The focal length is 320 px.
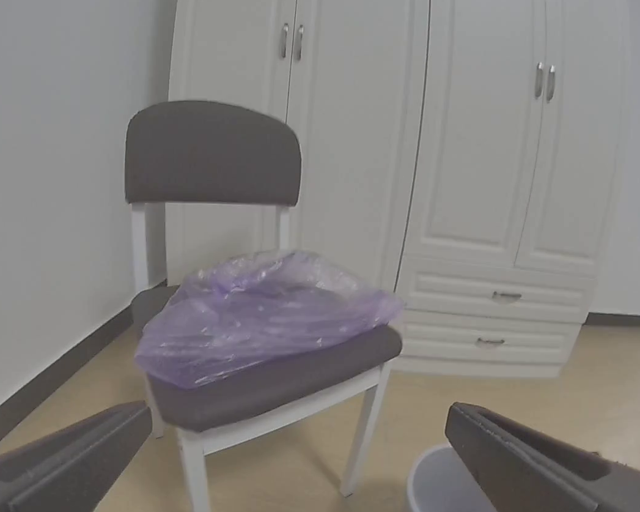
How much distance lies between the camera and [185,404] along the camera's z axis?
301 mm

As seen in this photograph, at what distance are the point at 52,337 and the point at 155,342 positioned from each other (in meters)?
0.779

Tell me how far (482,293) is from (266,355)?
890 millimetres

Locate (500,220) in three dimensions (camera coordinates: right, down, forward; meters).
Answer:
(0.582, -0.113, 0.946)

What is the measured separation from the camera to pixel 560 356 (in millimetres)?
1072

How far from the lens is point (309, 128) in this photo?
0.900 m

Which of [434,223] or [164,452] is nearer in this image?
[164,452]

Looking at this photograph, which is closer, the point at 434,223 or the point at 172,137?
the point at 172,137

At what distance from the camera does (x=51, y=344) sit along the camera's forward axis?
729 mm

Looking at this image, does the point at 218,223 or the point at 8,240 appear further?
the point at 218,223

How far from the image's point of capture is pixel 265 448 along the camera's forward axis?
2.407ft

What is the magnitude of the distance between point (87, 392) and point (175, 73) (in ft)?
3.413

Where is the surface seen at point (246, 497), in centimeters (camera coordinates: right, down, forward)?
(-15.6, 53.9, 58.8)

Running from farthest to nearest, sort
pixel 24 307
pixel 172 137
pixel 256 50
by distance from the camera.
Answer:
pixel 256 50 > pixel 24 307 > pixel 172 137

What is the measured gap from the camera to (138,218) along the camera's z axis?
0.546m

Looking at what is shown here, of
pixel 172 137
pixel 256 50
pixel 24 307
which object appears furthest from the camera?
pixel 256 50

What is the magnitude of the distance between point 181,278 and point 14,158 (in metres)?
0.649

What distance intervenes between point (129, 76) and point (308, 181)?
80.2cm

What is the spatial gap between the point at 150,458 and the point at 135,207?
60.4cm

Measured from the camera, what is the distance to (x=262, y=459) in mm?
699

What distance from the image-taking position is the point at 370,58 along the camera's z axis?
2.718 ft

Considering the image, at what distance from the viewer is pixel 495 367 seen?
1102mm

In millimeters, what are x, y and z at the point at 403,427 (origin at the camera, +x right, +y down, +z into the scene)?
(253, 507, 863)
